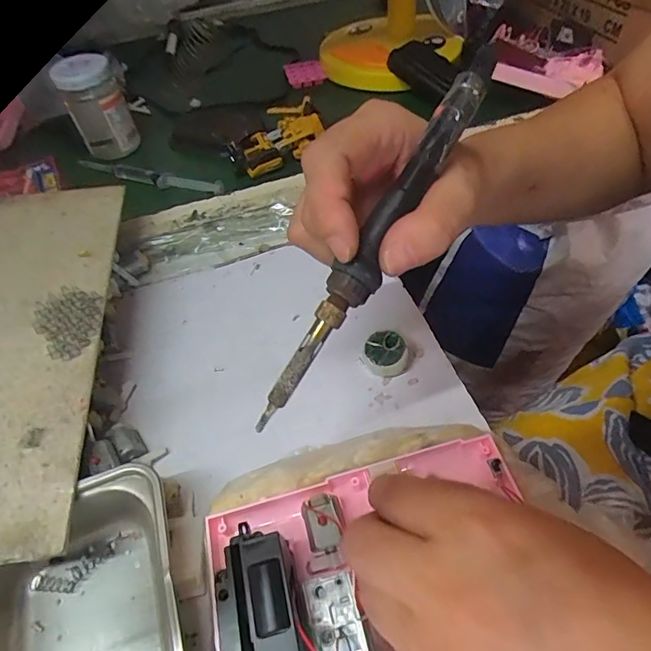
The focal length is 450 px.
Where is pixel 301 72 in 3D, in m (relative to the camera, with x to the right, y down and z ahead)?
(-0.033, -0.347, 0.616)

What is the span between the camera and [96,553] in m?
0.27

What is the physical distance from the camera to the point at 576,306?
609 millimetres

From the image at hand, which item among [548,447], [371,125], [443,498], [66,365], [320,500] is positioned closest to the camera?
[443,498]

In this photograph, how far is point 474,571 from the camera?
0.477 feet

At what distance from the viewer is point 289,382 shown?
7.52 inches

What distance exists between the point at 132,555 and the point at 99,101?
18.01 inches

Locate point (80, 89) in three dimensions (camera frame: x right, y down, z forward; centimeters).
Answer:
(-25.8, -24.8, 47.2)

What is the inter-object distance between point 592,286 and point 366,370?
1.358 ft

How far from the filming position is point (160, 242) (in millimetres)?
421

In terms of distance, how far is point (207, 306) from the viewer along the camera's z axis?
386mm

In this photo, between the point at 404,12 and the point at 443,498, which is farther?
the point at 404,12

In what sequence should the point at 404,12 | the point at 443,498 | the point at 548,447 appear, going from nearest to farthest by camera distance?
the point at 443,498 < the point at 548,447 < the point at 404,12

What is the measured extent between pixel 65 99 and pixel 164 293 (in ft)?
0.89

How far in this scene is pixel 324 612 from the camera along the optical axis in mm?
212

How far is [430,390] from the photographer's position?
1.051 feet

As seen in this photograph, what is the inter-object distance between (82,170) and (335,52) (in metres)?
0.39

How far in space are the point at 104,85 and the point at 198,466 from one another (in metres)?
0.43

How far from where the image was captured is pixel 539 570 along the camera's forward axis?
144 mm

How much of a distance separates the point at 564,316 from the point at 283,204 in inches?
16.82

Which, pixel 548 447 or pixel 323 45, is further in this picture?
pixel 323 45

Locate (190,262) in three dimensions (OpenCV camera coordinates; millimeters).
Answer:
(-126, -59, 421)

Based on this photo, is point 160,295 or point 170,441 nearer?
point 170,441
